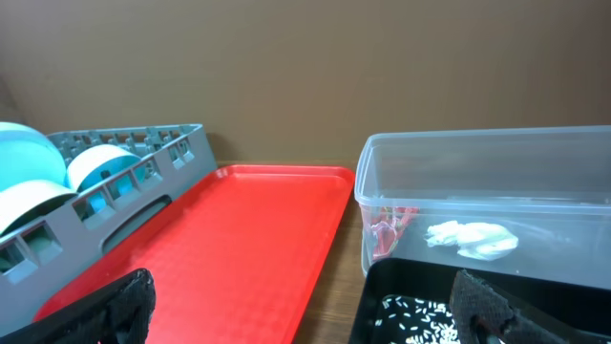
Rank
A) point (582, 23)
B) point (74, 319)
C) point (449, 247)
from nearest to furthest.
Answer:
1. point (74, 319)
2. point (449, 247)
3. point (582, 23)

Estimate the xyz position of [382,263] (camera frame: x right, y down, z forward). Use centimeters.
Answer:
(7.7, 8.9, 29.9)

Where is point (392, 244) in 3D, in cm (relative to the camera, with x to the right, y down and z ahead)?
(9.5, 7.7, 32.5)

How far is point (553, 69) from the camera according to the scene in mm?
458

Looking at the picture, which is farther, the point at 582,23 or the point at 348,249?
the point at 582,23

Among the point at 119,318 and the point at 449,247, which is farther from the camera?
the point at 449,247

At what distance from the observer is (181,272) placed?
0.39 meters

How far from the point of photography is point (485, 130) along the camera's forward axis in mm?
398

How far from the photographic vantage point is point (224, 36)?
579mm

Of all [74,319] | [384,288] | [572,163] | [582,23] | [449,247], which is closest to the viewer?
[74,319]

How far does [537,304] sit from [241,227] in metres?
0.35

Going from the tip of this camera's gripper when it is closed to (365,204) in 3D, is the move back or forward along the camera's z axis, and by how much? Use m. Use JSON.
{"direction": "forward", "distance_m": 0.201}

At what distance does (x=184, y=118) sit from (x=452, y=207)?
59.2 cm

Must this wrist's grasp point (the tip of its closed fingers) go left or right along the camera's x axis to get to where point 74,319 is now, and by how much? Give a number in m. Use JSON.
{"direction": "left", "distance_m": 0.046}

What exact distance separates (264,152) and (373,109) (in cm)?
24.7

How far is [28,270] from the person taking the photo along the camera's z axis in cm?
34.2

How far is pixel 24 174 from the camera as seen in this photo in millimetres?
408

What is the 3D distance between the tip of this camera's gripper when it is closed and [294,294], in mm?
257

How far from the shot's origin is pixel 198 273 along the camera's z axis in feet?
1.26

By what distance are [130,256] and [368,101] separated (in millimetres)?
454

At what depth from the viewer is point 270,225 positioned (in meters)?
0.46

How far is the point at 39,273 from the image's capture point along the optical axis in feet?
1.15

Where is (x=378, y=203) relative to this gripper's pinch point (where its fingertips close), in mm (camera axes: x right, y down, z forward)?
(72, -4, 199)

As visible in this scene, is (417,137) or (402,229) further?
(417,137)

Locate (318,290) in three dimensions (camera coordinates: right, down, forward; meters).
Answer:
(0.017, 0.129, 0.335)

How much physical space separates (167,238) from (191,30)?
39.4 cm

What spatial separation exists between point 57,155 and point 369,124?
1.662ft
